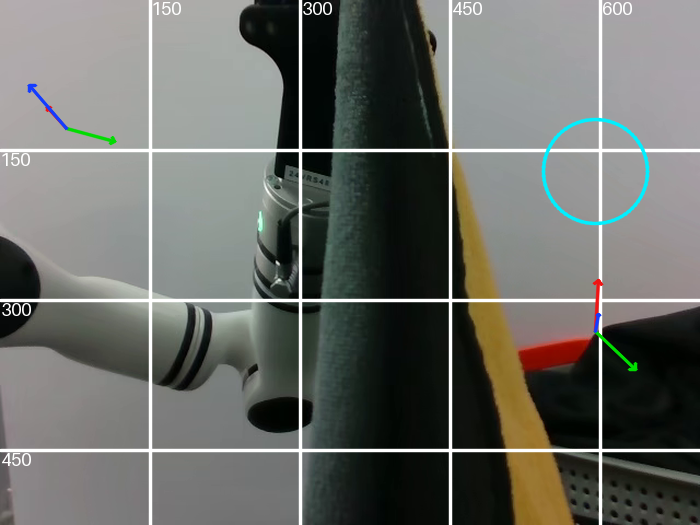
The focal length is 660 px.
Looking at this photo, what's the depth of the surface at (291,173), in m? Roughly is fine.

0.31

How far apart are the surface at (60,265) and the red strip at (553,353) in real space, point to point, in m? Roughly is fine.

0.50

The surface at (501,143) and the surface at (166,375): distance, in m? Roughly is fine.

0.42

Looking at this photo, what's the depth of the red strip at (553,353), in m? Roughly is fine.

0.67

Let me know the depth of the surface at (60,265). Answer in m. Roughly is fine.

0.67

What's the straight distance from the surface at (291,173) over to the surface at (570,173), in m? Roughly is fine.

0.44

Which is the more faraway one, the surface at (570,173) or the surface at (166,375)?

surface at (570,173)

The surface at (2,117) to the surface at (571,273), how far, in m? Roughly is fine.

0.60

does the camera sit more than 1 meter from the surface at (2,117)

No.

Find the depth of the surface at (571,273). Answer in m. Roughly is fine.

0.68

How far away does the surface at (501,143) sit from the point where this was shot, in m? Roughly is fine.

0.68

